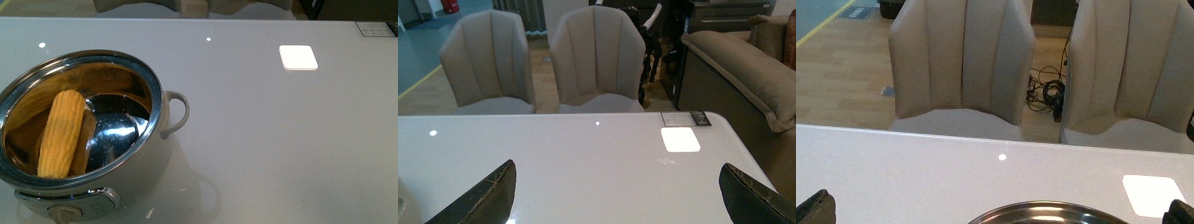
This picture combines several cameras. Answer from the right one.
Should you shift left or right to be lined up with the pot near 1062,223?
right

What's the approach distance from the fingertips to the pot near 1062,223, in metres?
0.224 metres

